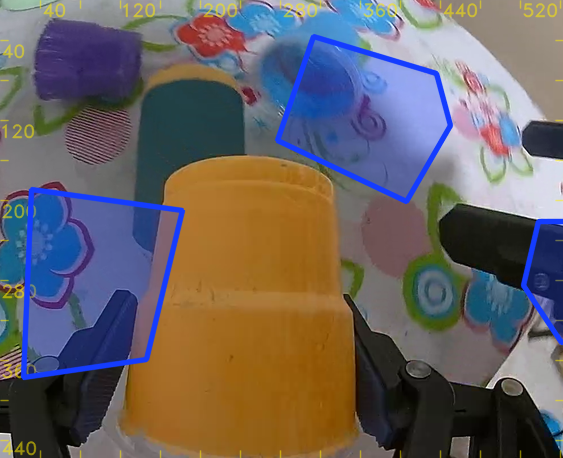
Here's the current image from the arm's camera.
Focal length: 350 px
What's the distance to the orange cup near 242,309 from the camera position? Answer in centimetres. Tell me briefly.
Close to 7.1 cm.

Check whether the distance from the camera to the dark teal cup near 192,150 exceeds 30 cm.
no

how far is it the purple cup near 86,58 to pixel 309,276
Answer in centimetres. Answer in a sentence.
My estimate is 21.6 cm.

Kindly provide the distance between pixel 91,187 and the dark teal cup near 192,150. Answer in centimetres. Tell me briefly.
Best guess: 9.3 cm.

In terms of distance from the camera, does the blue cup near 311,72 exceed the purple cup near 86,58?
yes

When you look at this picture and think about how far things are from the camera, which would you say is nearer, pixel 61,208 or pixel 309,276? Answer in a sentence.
Pixel 309,276 is closer to the camera.

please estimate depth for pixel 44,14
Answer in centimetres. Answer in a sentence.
Pixel 44,14 sits about 26.2 cm away.

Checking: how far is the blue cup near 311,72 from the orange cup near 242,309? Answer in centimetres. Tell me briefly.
roughly 22.2 cm

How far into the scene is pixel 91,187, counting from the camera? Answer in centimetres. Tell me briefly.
Around 21.7 cm.

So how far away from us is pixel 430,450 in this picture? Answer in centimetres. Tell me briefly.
Depth: 5.3 cm.

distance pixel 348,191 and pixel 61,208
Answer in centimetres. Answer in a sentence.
The distance is about 20.3 cm.

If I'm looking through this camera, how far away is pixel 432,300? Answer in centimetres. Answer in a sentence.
Its depth is about 22.9 cm.

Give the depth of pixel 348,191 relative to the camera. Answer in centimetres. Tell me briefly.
Maybe 24.4 cm.

